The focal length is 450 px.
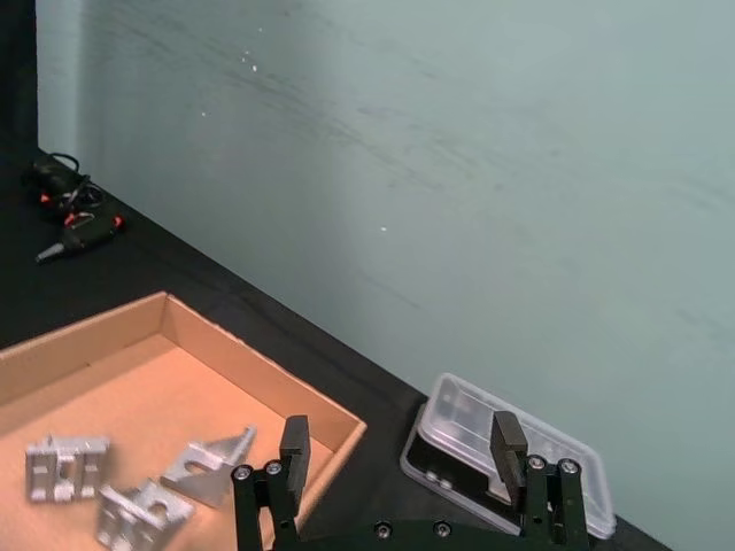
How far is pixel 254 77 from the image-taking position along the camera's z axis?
0.75m

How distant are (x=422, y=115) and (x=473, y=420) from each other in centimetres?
45.0

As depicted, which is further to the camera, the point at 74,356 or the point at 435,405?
the point at 435,405

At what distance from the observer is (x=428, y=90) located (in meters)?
0.64

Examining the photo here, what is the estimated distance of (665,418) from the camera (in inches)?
24.04

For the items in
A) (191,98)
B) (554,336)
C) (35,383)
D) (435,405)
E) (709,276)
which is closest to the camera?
(35,383)

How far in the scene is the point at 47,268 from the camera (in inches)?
15.97

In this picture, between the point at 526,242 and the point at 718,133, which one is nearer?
the point at 718,133

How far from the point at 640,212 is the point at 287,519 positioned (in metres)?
0.59

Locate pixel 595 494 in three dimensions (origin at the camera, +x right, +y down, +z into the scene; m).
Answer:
(0.178, 0.169, 0.348)

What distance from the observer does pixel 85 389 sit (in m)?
0.31

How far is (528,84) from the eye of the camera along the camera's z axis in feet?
1.91

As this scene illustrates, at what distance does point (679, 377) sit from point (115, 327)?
658 mm

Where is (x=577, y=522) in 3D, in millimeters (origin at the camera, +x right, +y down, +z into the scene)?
(56, 65, 118)

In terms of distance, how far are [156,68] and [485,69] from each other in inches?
24.00

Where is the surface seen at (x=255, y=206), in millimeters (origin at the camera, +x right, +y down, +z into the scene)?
(-201, -128, 818)

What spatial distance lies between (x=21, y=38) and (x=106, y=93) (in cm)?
16.6

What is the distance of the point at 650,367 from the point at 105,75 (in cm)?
108.8

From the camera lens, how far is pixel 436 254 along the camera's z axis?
693 mm

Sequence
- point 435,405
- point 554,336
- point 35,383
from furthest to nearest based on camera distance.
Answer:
point 554,336, point 435,405, point 35,383

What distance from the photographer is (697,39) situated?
19.62 inches

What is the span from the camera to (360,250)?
0.75 metres

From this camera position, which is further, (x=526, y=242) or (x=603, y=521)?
(x=526, y=242)
